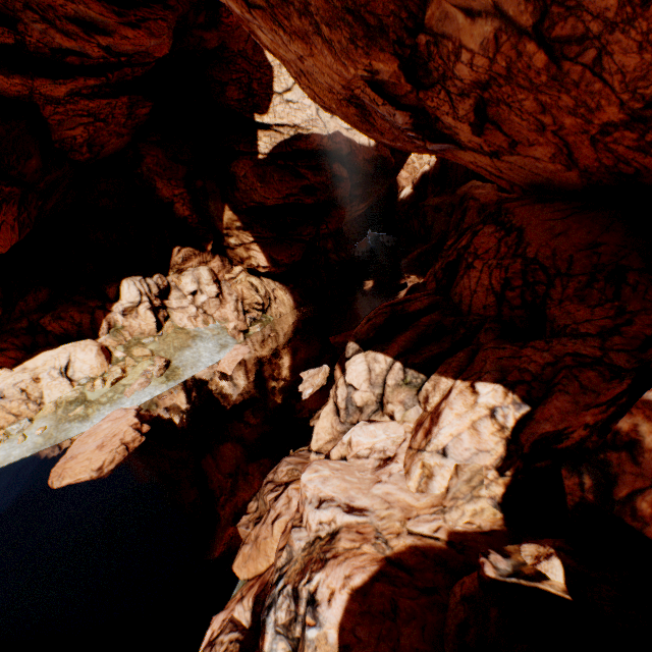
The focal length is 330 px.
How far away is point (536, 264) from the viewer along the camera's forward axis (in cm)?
849

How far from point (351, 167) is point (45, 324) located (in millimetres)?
28130

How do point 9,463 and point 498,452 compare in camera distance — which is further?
point 9,463

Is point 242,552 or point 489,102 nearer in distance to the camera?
point 489,102

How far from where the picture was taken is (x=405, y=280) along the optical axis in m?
34.7

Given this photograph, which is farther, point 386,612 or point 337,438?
point 337,438

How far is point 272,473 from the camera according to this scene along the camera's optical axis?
42.3 ft

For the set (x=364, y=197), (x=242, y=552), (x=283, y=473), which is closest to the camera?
(x=242, y=552)

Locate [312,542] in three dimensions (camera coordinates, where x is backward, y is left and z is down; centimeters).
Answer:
(-636, 27, 422)

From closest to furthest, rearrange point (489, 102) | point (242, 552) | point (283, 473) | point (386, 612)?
point (386, 612)
point (489, 102)
point (242, 552)
point (283, 473)

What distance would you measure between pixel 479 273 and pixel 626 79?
5283mm

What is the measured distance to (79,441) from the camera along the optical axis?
58.8 ft

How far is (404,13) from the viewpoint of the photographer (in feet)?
25.8

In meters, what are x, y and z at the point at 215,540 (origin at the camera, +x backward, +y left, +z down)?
(-11.66, 3.95, 7.67)

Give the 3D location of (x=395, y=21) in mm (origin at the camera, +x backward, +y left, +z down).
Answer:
(-8070, -1728, -7528)

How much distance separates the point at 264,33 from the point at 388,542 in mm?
16769

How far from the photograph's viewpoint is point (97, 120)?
66.9ft

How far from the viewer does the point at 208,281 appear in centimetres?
2595

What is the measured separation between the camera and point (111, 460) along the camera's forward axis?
15.9 m

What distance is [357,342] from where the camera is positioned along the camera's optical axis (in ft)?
36.3

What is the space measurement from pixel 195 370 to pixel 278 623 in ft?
65.3

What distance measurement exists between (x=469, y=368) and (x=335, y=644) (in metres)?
6.28

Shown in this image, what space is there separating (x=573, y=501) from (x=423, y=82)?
34.0 ft
